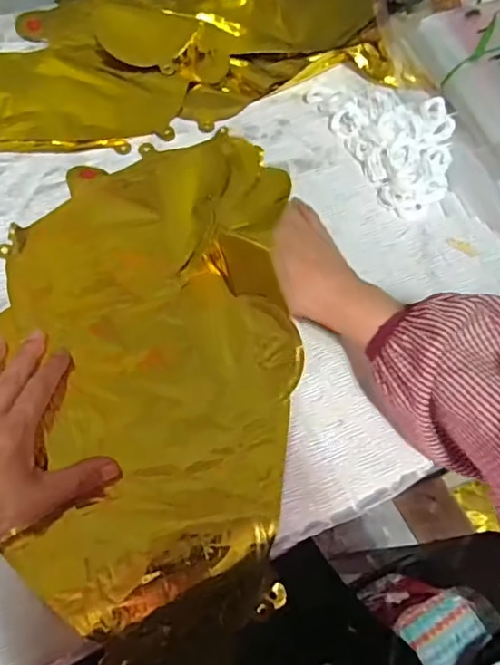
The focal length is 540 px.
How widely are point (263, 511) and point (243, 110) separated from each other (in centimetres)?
38.8

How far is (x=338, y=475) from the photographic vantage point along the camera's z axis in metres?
0.391

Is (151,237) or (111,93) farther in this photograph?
(111,93)

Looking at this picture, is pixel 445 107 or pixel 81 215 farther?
pixel 445 107

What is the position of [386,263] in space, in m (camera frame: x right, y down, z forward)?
(0.118, -0.062, 0.488)

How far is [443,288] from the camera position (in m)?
0.478

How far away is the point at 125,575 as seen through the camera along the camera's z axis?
1.120 ft

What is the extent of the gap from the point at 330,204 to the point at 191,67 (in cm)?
21.2

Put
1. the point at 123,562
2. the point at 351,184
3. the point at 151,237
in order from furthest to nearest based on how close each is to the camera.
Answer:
the point at 351,184
the point at 151,237
the point at 123,562

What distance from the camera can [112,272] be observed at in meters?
0.449

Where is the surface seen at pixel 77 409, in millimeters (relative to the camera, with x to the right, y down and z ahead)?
(-129, 57, 395)

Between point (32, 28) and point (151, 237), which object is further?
point (32, 28)

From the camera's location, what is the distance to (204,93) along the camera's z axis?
542mm

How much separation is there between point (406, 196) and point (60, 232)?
0.316 metres

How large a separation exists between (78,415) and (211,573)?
0.144m

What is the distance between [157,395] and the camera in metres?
0.406

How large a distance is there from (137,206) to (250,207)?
107mm

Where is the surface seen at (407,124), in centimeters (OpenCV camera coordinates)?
(15.1, -20.1, 52.8)

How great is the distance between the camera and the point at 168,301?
437 millimetres

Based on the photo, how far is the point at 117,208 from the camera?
473mm

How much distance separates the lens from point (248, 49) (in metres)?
0.586

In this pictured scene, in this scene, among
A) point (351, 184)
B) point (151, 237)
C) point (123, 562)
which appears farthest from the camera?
point (351, 184)

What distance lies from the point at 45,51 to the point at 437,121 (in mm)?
407
